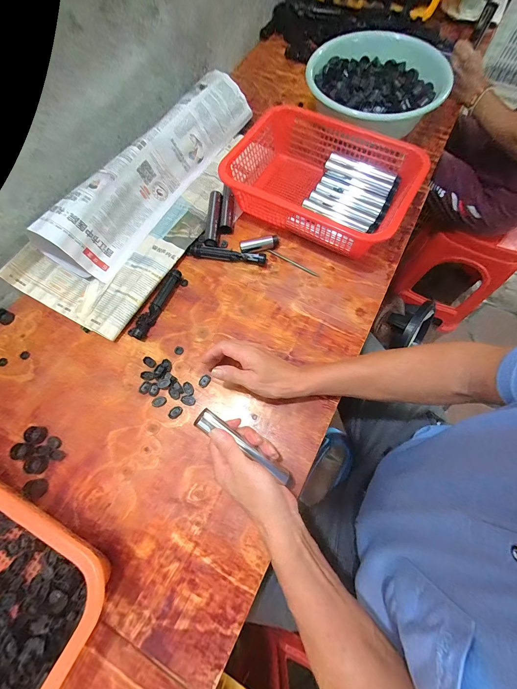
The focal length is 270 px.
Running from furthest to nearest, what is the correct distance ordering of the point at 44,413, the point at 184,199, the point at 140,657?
the point at 184,199 > the point at 44,413 > the point at 140,657

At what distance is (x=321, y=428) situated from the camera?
1.379ft

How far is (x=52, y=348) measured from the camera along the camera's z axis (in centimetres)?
47.9

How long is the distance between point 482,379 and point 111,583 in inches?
21.30

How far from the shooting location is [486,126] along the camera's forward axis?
0.630m

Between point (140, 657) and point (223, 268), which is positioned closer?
point (140, 657)

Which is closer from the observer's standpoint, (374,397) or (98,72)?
(374,397)

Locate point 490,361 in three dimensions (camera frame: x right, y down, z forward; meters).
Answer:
(0.286, 0.021, 0.337)

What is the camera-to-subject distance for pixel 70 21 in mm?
411

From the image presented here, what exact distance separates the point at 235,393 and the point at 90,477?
9.64 inches

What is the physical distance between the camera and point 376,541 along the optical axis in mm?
332

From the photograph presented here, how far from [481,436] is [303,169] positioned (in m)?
0.598

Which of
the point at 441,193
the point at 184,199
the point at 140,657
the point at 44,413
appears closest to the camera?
the point at 140,657

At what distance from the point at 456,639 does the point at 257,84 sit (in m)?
1.053

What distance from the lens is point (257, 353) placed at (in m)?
0.390

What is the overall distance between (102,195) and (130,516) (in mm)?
521

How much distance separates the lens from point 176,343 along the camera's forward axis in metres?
0.475

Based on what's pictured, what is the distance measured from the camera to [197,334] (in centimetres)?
48.1

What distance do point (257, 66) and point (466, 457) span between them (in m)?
1.016

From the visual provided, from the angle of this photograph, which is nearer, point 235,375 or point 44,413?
point 235,375

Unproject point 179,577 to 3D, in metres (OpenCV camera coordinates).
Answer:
(-0.104, 0.305, 0.359)

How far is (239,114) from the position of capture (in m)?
0.624

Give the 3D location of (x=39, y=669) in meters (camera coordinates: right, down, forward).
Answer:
(-0.250, 0.372, 0.314)
